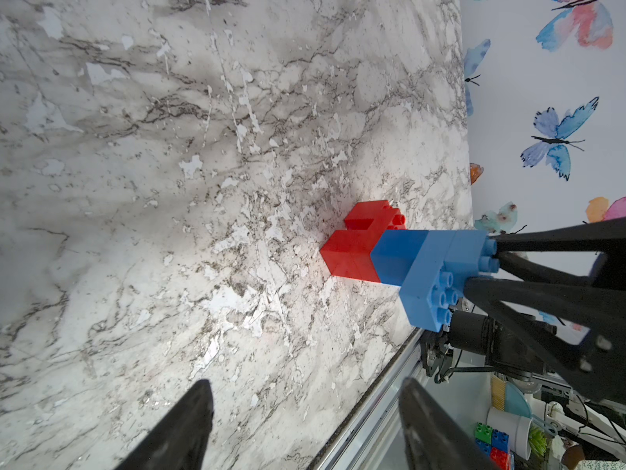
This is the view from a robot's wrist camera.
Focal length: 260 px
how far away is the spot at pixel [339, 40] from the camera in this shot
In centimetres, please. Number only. 28.0
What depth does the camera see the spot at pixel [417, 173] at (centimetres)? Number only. 42.3
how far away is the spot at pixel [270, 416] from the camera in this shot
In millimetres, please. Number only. 222
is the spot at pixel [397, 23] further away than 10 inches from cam Yes
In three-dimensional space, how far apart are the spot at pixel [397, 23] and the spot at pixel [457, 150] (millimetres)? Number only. 279
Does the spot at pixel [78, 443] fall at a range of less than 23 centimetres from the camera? Yes
